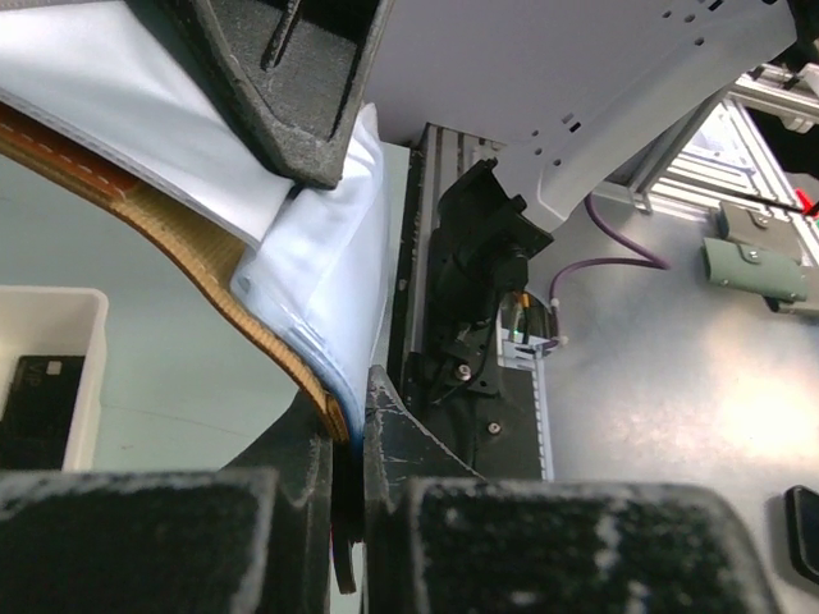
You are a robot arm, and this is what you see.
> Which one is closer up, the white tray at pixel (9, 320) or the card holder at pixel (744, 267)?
white tray
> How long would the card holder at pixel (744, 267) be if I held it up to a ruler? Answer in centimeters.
12.1
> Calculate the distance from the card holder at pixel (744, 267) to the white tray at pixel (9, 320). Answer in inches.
30.1
